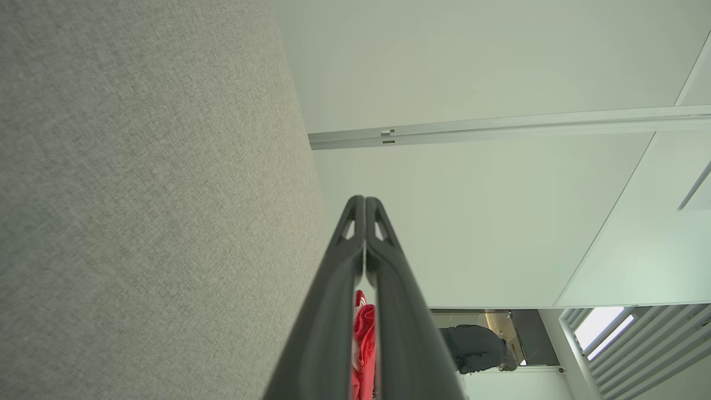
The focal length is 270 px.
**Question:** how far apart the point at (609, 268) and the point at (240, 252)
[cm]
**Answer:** 137.1cm

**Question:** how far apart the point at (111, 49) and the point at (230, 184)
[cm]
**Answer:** 10.8cm

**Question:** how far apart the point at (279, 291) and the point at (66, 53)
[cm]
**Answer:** 24.2cm

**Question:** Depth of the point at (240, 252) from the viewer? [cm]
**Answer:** 21.8cm

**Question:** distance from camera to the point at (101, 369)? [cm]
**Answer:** 11.7cm

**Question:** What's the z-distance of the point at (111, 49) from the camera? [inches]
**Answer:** 4.8in

